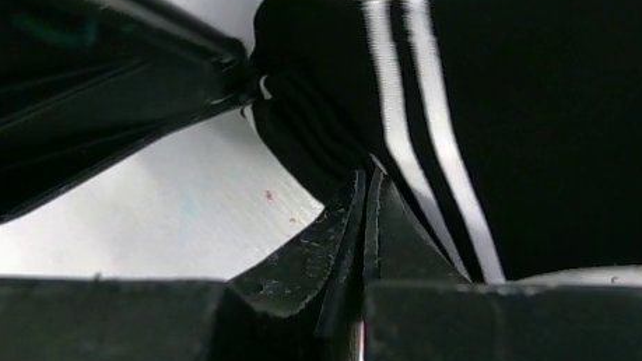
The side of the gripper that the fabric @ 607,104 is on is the right.
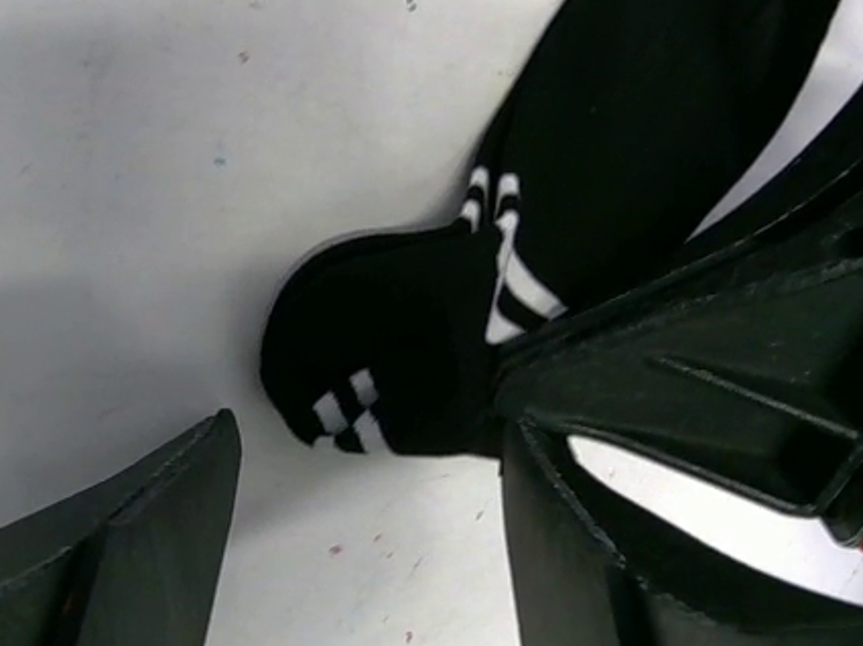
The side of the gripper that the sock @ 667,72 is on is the right.
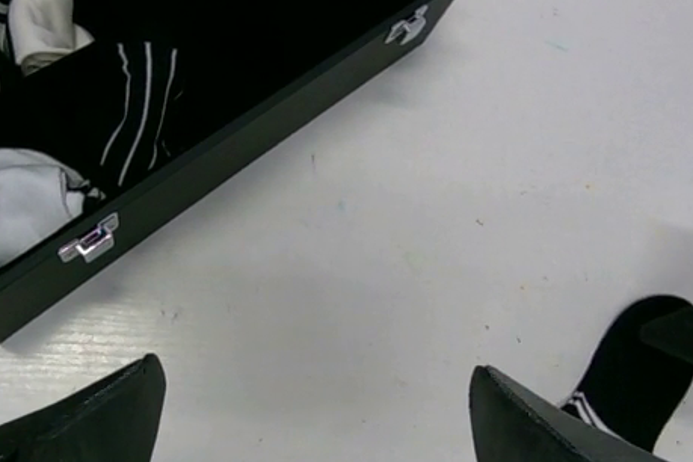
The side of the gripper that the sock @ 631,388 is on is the right.
